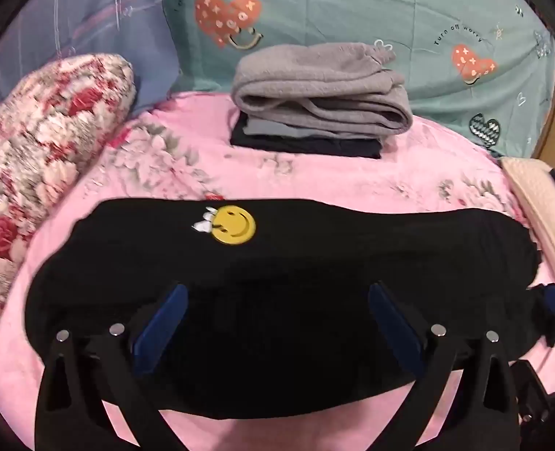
Input: Can you tell me which is farther away, the spot at pixel (397, 123) or the spot at pixel (430, 63)? Tell me briefly.
Output: The more distant is the spot at pixel (430, 63).
Input: I'd like to know the distance between the spot at pixel (430, 63) and the spot at pixel (248, 242). Tell me briefly.
Output: Around 538mm, point to point.
Input: Estimate the depth separation of the spot at pixel (381, 71) relative to the spot at pixel (248, 242). Tell me briefly.
Output: 35mm.
Input: Give me the direct distance from the spot at pixel (393, 168) to the spot at pixel (214, 234). Tell me briefly.
Output: It comes to 266mm.
Input: What's the length of the vector from the spot at pixel (167, 370) to the spot at pixel (397, 123)? Tell me briefly.
Output: approx 360mm
Input: How far away does the spot at pixel (214, 234) sit from the point where this was shot? Tell me briefly.
Output: Close to 185mm.
Input: Less than 200mm from the camera: is that where the spot at pixel (167, 370) is? True or false?
Output: true
Input: What's the depth to the spot at pixel (393, 168)? Tell me briefly.
Output: Roughly 293mm from the viewpoint.
